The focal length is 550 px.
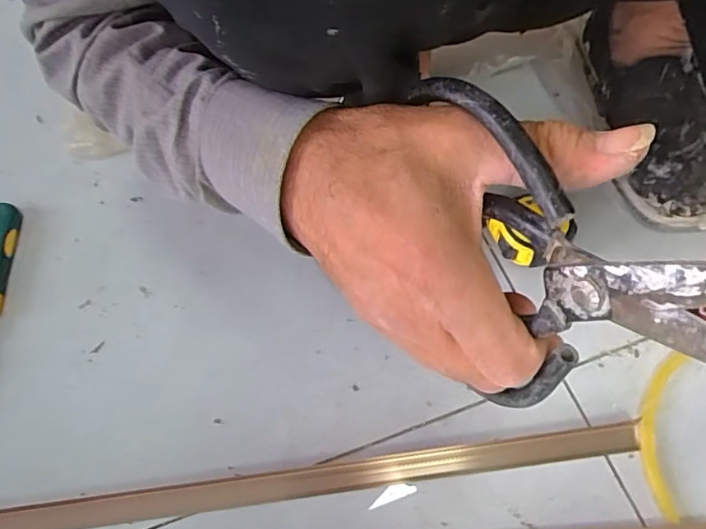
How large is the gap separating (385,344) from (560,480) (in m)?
0.166

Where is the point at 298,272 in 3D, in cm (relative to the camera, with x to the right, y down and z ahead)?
(-5.0, 0.7, 49.5)

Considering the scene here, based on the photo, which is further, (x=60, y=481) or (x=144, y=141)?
(x=60, y=481)

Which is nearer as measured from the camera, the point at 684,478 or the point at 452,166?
the point at 452,166

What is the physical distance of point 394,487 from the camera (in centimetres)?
41.3

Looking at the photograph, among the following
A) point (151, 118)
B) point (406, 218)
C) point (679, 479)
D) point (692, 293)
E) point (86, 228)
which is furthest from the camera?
point (86, 228)

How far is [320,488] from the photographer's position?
415mm

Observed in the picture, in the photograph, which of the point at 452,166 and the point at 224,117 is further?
the point at 224,117

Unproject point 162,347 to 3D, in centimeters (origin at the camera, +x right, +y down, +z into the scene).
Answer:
(-16.5, 7.2, 46.9)

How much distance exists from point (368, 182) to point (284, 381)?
28.1 cm

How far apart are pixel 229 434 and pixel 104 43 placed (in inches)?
11.59

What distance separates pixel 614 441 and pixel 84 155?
53.9cm

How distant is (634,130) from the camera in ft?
0.605

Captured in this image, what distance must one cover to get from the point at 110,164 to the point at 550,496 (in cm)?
50.3

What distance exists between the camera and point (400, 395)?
44.1 centimetres

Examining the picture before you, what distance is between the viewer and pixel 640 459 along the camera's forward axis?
414 millimetres

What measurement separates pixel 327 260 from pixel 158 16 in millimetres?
169

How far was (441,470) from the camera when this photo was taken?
0.417 metres

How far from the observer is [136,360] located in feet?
1.512

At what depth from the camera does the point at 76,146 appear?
20.84 inches

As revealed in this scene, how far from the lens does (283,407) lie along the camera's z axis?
44.3cm

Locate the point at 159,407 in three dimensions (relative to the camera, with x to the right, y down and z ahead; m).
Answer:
(-0.158, 0.117, 0.441)

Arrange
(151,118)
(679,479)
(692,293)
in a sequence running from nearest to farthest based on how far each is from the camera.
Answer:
(692,293) → (151,118) → (679,479)
